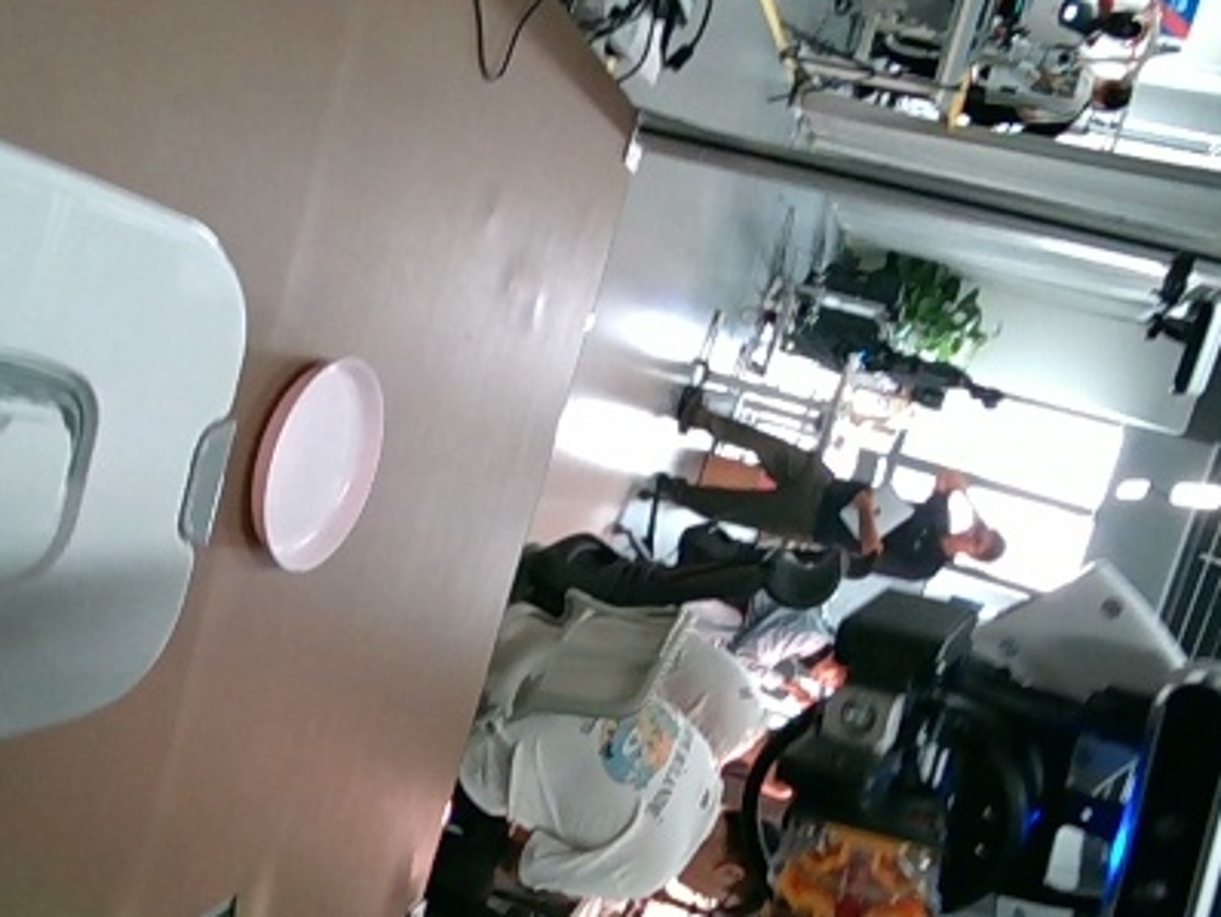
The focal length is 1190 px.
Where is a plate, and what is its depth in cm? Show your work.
Pixel: (323, 437)
Opposite edges: (296, 571), (338, 361)
Apparent span = sqrt((338 - 296)**2 + (571 - 361)**2) = 214 px
Physical span ~ 18.1 cm
Distance = focal length * physical span / apparent span = 1190 * 18.1 / 214 = 100.6 cm
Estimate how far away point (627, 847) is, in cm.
229.2
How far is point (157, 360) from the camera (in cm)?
53.1
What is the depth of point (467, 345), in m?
1.25
